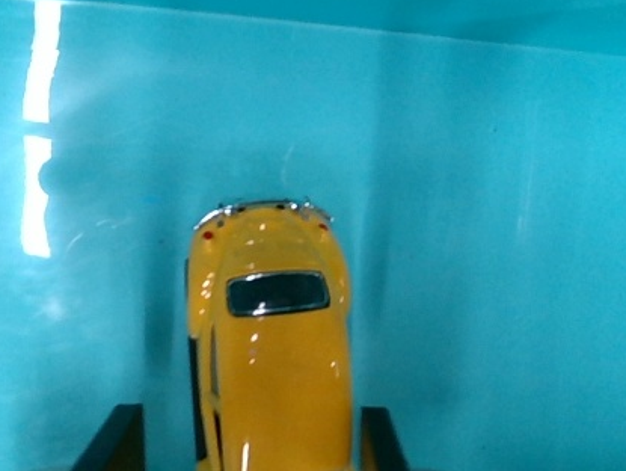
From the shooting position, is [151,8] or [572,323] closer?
[151,8]

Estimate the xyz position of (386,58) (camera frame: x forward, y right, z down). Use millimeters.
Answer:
(181, 23, -55)

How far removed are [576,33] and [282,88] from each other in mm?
92

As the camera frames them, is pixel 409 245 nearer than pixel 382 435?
No

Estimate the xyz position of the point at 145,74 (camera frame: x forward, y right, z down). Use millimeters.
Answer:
(165, -48, -46)

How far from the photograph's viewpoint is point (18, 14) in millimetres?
155

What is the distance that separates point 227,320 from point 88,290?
5.1 cm

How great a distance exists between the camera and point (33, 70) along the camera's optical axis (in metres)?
0.16

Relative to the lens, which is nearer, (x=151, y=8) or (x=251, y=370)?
(x=251, y=370)

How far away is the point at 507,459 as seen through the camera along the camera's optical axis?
207 millimetres

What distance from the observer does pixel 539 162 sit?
198 millimetres

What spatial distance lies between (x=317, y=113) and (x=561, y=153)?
86 mm

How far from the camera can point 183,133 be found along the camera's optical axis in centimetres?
16.9

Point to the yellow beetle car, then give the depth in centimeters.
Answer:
[267, 390], 14.1 centimeters

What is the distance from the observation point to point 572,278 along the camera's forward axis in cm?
20.6

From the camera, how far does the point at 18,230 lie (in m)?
0.16

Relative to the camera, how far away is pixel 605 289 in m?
0.21

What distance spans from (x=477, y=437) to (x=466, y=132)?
0.338 ft
